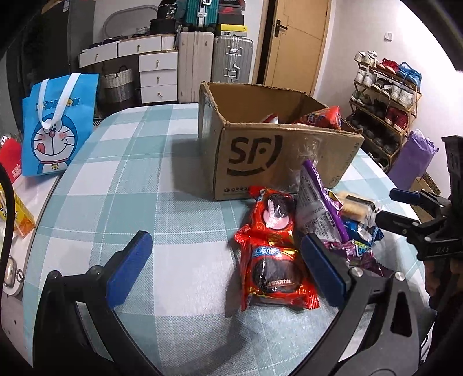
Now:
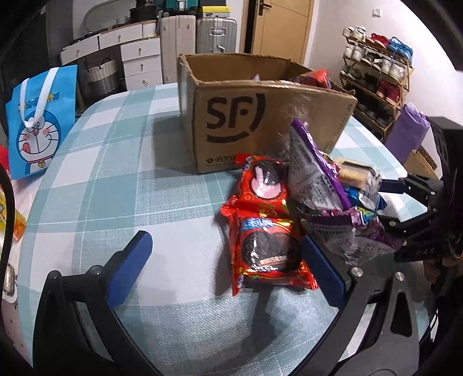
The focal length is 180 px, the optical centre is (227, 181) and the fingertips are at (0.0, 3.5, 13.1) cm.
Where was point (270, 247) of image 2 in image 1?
[276, 272]
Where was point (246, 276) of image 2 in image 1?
[255, 295]
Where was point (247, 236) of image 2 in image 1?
[257, 262]
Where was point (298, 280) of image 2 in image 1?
[297, 300]
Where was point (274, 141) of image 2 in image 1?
[286, 176]
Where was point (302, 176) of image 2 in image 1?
[308, 211]
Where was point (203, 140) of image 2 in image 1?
[224, 172]
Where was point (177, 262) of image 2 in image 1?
[192, 279]
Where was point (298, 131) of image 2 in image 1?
[308, 170]
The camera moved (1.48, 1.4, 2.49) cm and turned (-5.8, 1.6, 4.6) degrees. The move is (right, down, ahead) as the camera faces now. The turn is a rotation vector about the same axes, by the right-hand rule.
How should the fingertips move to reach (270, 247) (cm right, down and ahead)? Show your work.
Same point in image 1: (276, 272)
Lens distortion: too large to triangulate
Depth ≈ 14.4 cm
Right of the camera ≈ 3.7 cm
Down from the camera ≈ 5.7 cm
Offset = (right, down, depth) − fingertips = (3.7, 5.7, 14.4) − (0.0, 3.5, 13.1) = (3.7, 2.2, 1.3) cm
Between the fingers? no
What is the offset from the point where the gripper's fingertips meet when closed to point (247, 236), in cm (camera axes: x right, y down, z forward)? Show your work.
Same point in image 1: (257, 262)
Lens distortion: too large to triangulate
Depth ≈ 15.2 cm
Right of the camera ≈ 1.8 cm
Down from the camera ≈ 4.8 cm
Offset = (right, down, depth) − fingertips = (1.8, 4.8, 15.2) − (0.0, 3.5, 13.1) = (1.8, 1.3, 2.1) cm
Between the fingers? no
